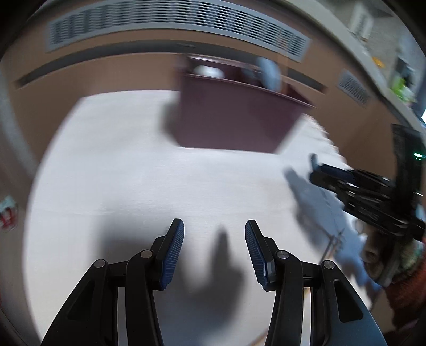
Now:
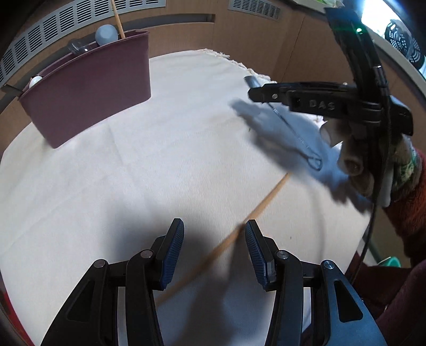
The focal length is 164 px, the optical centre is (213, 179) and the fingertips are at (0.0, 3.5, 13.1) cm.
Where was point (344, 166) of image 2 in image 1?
[364, 255]
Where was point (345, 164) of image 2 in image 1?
[365, 254]
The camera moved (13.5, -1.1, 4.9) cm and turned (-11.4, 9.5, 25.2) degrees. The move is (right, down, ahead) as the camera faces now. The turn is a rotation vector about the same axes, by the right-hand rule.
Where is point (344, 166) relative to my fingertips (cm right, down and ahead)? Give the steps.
In image 1: (364, 255)
Lens distortion: too large to triangulate
Depth by eye ~ 14.9 cm
Right of the camera ~ 15.5 cm
Down from the camera ~ -1.5 cm
From the fingertips = (right, down, depth) - fingertips = (15.5, -1.5, 14.9) - (0.0, 3.5, 13.1) = (15.5, -5.0, 1.8) cm
Between the fingers? no
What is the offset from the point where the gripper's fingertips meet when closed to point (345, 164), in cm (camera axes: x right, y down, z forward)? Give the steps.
In image 1: (365, 254)
Lens distortion: too large to triangulate
Depth by eye ~ 14.5 cm
Right of the camera ~ 15.4 cm
Down from the camera ~ -1.7 cm
From the fingertips = (right, down, depth) - fingertips = (15.4, -1.7, 14.5) - (0.0, 3.5, 13.1) = (15.4, -5.2, 1.4) cm
Between the fingers? no
